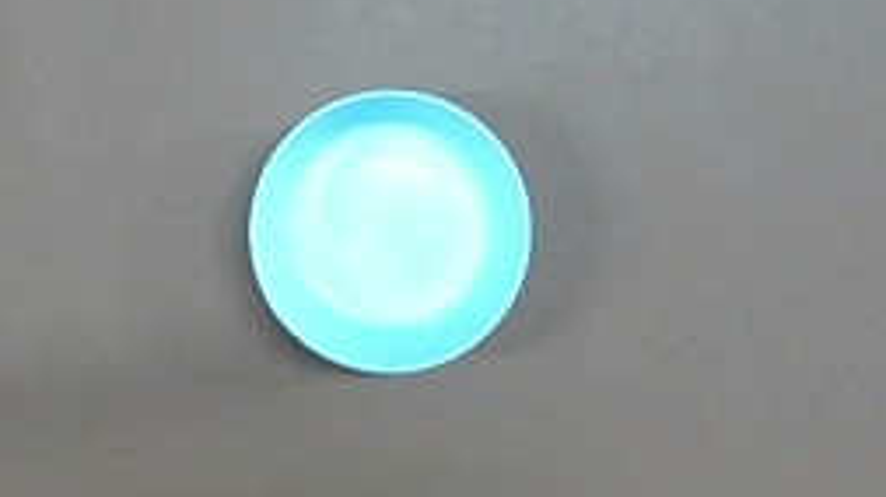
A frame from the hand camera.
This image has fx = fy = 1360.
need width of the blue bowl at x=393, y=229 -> My estimate is 12.5cm.
